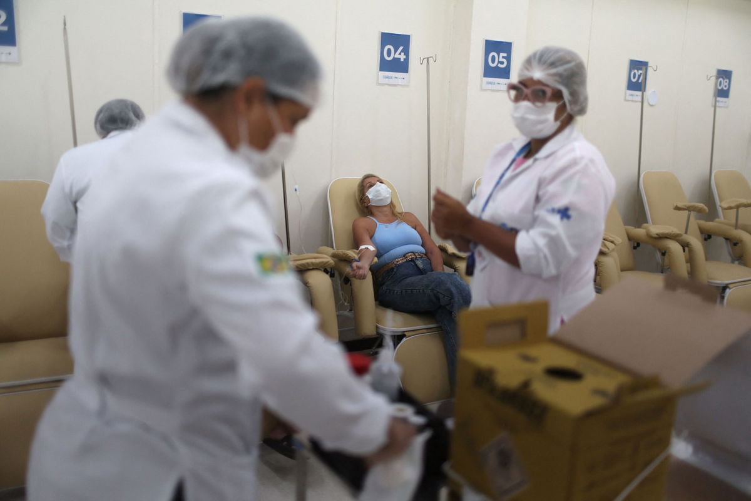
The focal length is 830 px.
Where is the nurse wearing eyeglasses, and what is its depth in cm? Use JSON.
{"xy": [537, 198], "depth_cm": 252.7}
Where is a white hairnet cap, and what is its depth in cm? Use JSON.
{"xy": [245, 57], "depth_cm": 168.4}
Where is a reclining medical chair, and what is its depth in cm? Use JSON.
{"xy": [386, 319], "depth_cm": 374.0}
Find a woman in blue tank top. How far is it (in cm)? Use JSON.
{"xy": [405, 263], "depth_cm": 401.0}
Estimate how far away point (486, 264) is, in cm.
264.7
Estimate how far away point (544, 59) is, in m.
2.578
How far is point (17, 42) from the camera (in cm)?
369.7
